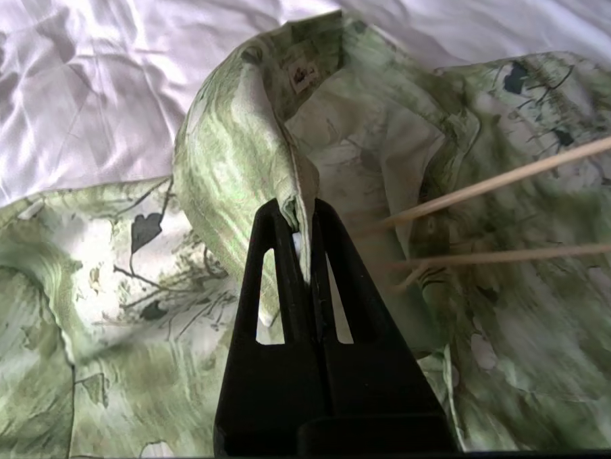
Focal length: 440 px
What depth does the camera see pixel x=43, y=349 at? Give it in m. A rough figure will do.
About 0.25 m
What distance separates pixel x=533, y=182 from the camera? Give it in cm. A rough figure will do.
About 35 cm
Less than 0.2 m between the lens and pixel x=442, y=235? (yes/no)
No
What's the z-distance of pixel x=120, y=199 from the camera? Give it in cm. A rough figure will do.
About 26 cm
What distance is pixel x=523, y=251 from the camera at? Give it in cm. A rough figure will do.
About 33 cm
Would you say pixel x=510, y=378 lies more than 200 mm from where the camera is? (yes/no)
Yes
